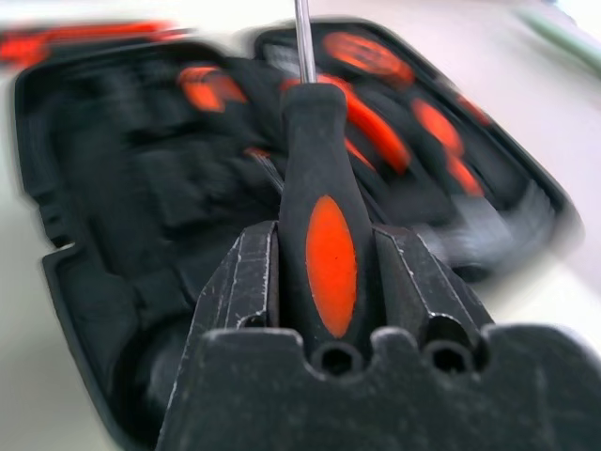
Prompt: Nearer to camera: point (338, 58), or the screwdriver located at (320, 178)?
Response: the screwdriver located at (320, 178)

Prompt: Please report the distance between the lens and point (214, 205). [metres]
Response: 0.193 m

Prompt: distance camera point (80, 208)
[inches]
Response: 6.9 in

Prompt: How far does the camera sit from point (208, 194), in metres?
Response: 0.193 m

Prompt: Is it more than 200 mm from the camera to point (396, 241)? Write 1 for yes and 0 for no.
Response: 0

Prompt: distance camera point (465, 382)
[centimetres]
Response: 5.4 cm

